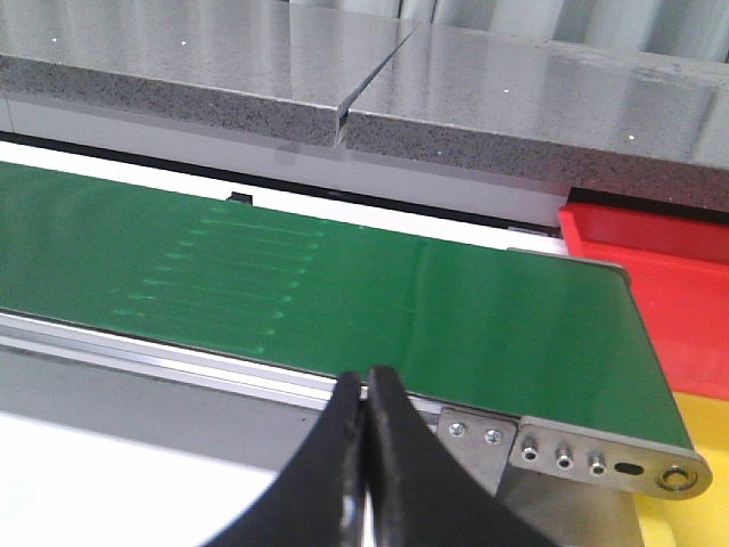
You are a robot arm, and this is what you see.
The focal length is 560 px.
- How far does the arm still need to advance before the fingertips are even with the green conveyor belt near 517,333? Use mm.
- 167 mm forward.
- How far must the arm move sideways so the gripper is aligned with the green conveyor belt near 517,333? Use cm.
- From here, 7.8 cm to the right.
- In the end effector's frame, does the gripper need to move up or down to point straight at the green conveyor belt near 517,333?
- Shift down.
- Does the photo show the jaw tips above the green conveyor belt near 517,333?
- No.
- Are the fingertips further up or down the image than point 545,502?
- The fingertips are further up in the image.
